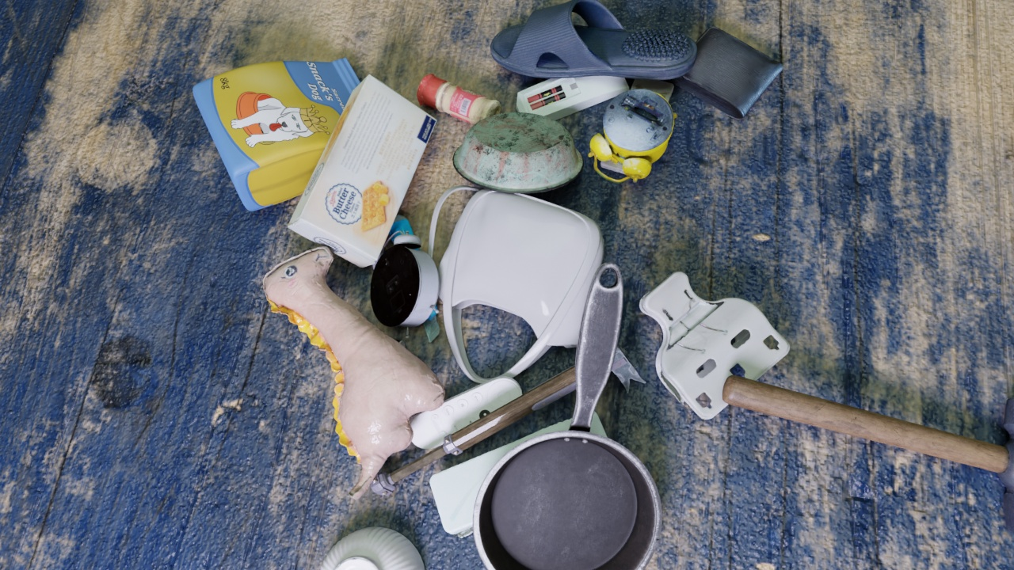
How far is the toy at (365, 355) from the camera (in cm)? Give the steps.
Opposite edges: (314, 247), (404, 450)
Physical size ≈ 24.7 cm
Apparent size = sqrt((404 - 314)^2 + (450 - 247)^2) = 222 px
Focal length ≈ 730 px
Depth = focal length * physical size / apparent size = 730 * 24.7 / 222 = 81.2 cm
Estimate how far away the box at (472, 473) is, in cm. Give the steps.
Opposite edges: (435, 506), (606, 434)
Physical size ≈ 19.9 cm
Apparent size = sqrt((606 - 435)^2 + (506 - 434)^2) = 186 px
Depth = focal length * physical size / apparent size = 730 * 19.9 / 186 = 78.1 cm
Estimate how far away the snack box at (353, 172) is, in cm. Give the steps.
Opposite edges: (404, 97), (330, 247)
Physical size ≈ 20.3 cm
Apparent size = sqrt((404 - 330)^2 + (247 - 97)^2) = 167 px
Depth = focal length * physical size / apparent size = 730 * 20.3 / 167 = 88.7 cm
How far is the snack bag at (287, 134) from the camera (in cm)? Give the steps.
Opposite edges: (214, 143), (360, 81)
Physical size ≈ 20.5 cm
Apparent size = sqrt((360 - 214)^2 + (143 - 81)^2) = 159 px
Depth = focal length * physical size / apparent size = 730 * 20.5 / 159 = 94.1 cm
